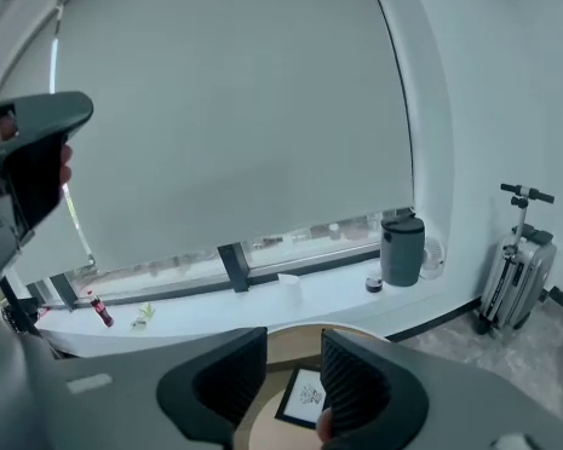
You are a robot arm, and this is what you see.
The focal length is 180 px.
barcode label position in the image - not visible
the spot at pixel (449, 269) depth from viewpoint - 23.3 inches
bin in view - yes
